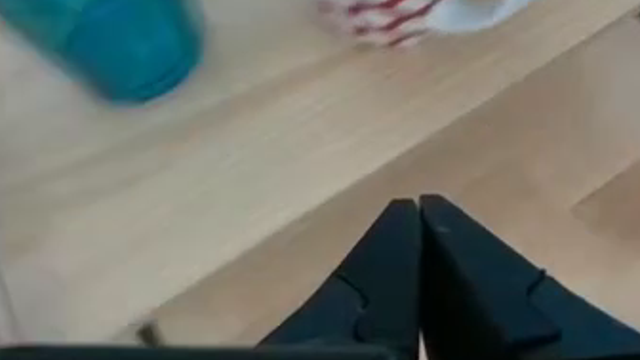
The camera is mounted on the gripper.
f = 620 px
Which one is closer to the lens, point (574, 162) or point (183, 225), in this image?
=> point (183, 225)
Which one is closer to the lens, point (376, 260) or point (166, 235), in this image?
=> point (376, 260)
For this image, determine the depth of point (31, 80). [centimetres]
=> 27.4 centimetres
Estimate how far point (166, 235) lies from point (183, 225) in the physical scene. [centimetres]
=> 0.7 centimetres
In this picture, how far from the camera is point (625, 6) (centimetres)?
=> 25.5 centimetres
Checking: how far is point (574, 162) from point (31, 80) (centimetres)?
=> 31.5 centimetres
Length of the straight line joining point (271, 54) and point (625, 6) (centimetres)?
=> 15.5 centimetres
